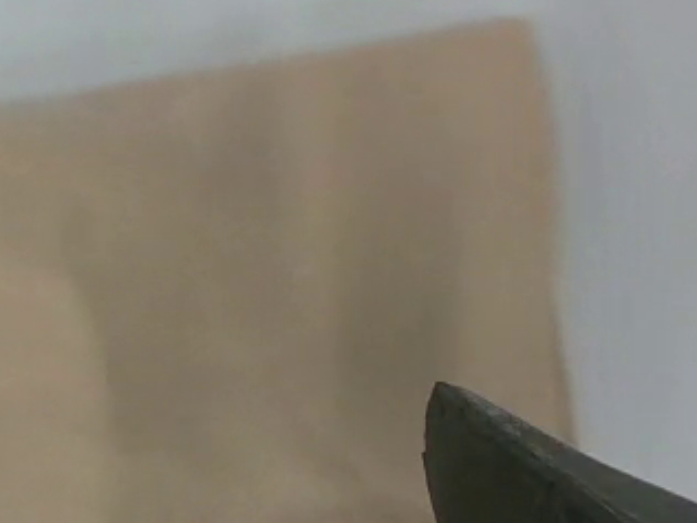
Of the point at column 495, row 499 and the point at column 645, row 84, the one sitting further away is the point at column 645, row 84.
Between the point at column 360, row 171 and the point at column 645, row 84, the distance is 69 mm.
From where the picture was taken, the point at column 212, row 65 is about 232 mm away.
